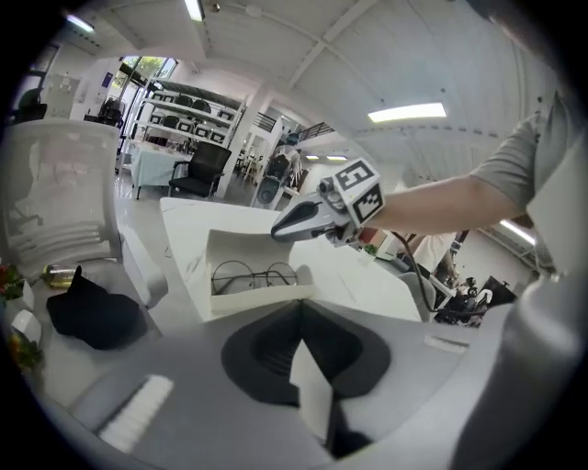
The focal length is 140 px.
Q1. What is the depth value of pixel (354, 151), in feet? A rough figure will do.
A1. About 14 feet from the camera.

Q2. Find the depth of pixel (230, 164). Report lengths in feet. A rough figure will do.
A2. About 9 feet from the camera.

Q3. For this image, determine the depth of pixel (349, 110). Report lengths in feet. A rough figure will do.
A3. That's 7 feet.

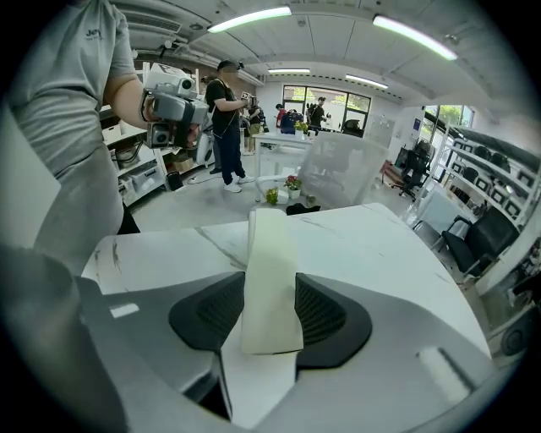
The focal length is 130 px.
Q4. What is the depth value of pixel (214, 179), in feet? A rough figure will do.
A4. About 7 feet from the camera.

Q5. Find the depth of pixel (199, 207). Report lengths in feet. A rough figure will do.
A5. About 5 feet from the camera.

